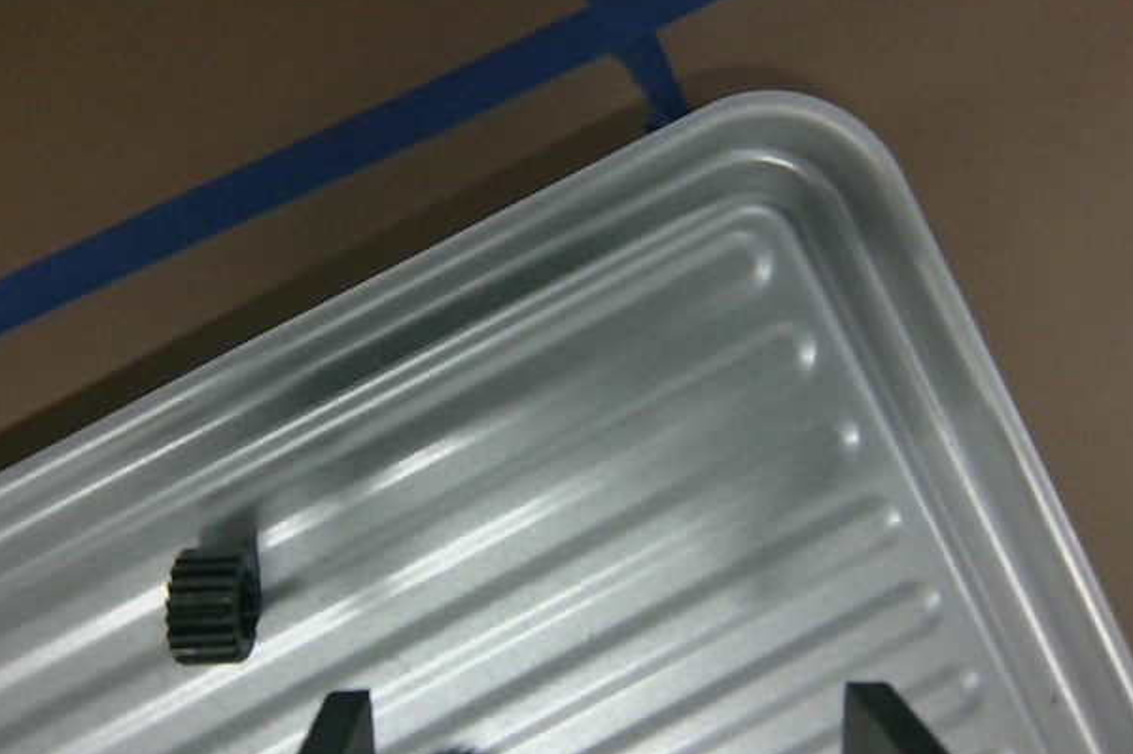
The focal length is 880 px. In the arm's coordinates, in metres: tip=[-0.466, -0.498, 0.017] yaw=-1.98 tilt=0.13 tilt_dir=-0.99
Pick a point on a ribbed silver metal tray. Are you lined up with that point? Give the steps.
Ribbed silver metal tray: at (659, 462)
Spot straight below the gripper: (589, 679)
Offset right in the picture ≈ 0.015 m
Offset up in the picture ≈ 0.045 m
Picture right, in the arm's axes = (cos(yaw), sin(yaw)) = (cos(-1.98), sin(-1.98)) = (-0.398, -0.917)
Picture up, in the arm's axes = (-sin(yaw), cos(yaw)) = (0.917, -0.398)
Move = offset right * picture right + offset up * picture up = 0.015 * (-0.398, -0.917) + 0.045 * (0.917, -0.398) = (0.035, -0.032) m
Target = tip + move = (-0.466, -0.498) + (0.035, -0.032) = (-0.431, -0.530) m
Distance to move = sqrt(0.035^2 + (-0.032)^2) = 0.047 m
Lined up (within 0.02 m)? 0.047 >= 0.02, so no
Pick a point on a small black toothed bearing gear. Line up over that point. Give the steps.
Small black toothed bearing gear: at (214, 603)
Spot straight below the gripper: (589, 679)
Offset right in the picture ≈ -0.069 m
Offset up in the picture ≈ 0.023 m
Picture right, in the arm's axes = (cos(yaw), sin(yaw)) = (cos(-1.98), sin(-1.98)) = (-0.398, -0.917)
Picture up, in the arm's axes = (-sin(yaw), cos(yaw)) = (0.917, -0.398)
Move = offset right * picture right + offset up * picture up = -0.069 * (-0.398, -0.917) + 0.023 * (0.917, -0.398) = (0.049, 0.054) m
Target = tip + move = (-0.466, -0.498) + (0.049, 0.054) = (-0.417, -0.444) m
Distance to move = sqrt(0.049^2 + 0.054^2) = 0.073 m
Lined up to begin with (within 0.02 m)? 0.073 >= 0.02, so no
